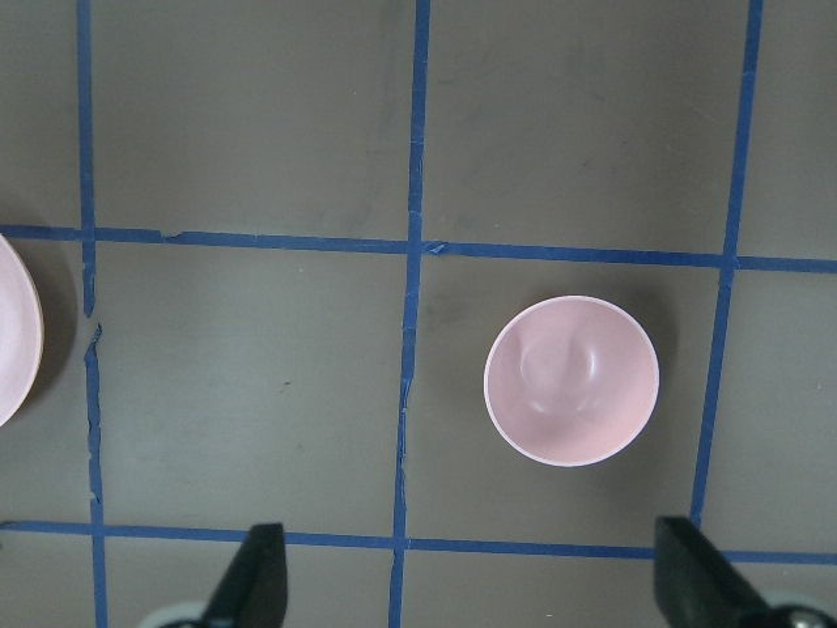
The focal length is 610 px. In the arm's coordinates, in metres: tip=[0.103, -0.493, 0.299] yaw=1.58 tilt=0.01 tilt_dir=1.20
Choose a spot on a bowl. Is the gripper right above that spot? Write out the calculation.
Bowl: pixel (570, 385)
Going straight down, the gripper lands at: (437, 350)
Error right in the picture ≈ 0.100 m
Error up in the picture ≈ -0.029 m
Picture right, in the arm's axes = (cos(yaw), sin(yaw)) = (cos(1.58), sin(1.58)) = (-0.009, 1.000)
Picture up, in the arm's axes = (-sin(yaw), cos(yaw)) = (-1.000, -0.009)
Move = error right × picture right + error up × picture up = 0.100 × (-0.009, 1.000) + (-0.029) × (-1.000, -0.009) = (0.028, 0.100) m
Goal = tip + move = (0.103, -0.493) + (0.028, 0.100) = (0.131, -0.393) m
Distance to move = √(0.028² + 0.100²) = 0.104 m
Lined up (within 0.02 m)? 0.104 ≥ 0.02, so no
